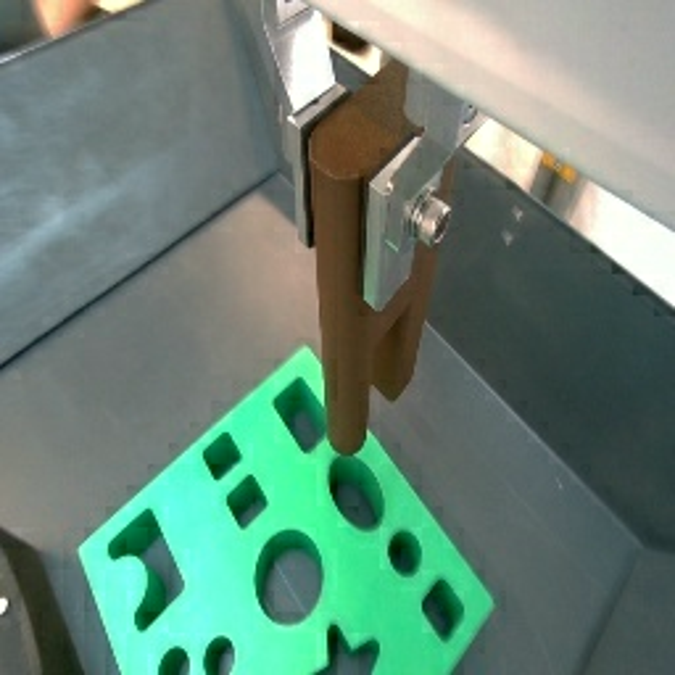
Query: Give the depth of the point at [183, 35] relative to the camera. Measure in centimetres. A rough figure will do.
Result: 49 cm
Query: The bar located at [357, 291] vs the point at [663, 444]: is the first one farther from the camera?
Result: no
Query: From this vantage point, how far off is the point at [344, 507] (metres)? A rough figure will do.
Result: 0.38 m
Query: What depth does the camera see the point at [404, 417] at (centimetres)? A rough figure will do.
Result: 43 cm
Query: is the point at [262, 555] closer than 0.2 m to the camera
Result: no
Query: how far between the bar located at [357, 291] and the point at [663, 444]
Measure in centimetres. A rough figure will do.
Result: 33 cm
